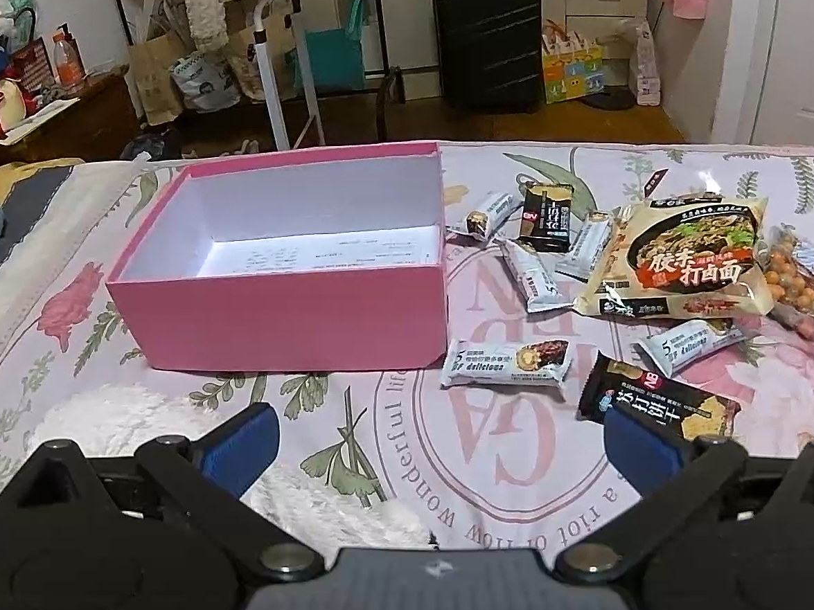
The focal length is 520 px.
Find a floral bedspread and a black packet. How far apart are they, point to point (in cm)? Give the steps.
Floral bedspread: at (504, 467), depth ≈ 35.9 cm
Black packet: at (546, 208), depth ≈ 57.1 cm
Difference in the image plane ≈ 23.2 cm
Depth difference = 57.1 - 35.9 = 21.2 cm
Straight-line distance = √(difference in the image plane² + depth difference²) = √(23.2² + 21.2²) = 31.4 cm
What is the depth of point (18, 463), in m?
0.372
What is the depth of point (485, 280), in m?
0.510
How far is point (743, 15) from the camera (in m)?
1.124
